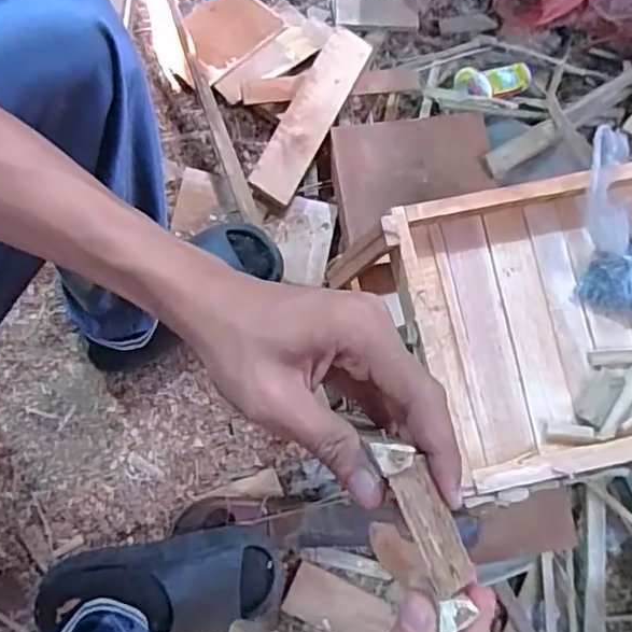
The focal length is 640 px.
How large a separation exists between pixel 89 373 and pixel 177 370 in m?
0.11

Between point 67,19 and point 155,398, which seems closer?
point 67,19

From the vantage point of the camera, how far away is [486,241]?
1.841 feet

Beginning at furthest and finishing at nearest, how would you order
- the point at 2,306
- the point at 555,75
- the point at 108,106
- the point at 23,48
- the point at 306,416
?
the point at 555,75 → the point at 2,306 → the point at 108,106 → the point at 23,48 → the point at 306,416

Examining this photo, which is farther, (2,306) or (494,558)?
(494,558)

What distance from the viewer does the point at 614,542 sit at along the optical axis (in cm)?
83.7

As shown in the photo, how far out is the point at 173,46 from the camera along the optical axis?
0.88 metres

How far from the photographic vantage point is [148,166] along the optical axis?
1.564 feet

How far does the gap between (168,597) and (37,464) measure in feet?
0.69

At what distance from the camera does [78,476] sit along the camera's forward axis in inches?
28.51

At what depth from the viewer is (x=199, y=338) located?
0.28 m

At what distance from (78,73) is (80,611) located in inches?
18.25

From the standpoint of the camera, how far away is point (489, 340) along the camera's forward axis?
549 millimetres

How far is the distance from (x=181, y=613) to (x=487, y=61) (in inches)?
31.83

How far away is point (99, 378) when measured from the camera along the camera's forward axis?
76.7 cm

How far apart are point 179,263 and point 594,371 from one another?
402 millimetres

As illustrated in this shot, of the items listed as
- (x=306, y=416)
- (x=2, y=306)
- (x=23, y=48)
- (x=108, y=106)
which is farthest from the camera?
(x=2, y=306)

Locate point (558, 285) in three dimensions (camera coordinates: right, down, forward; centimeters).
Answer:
(20.5, -2.7, 56.7)

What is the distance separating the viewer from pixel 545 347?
0.56 m

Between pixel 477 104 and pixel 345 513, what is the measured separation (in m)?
0.55

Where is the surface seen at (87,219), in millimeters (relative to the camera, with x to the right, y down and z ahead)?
(-108, -46, 292)

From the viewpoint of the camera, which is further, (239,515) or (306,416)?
(239,515)

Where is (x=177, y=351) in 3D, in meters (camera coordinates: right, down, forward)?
(-0.175, 0.044, 0.789)
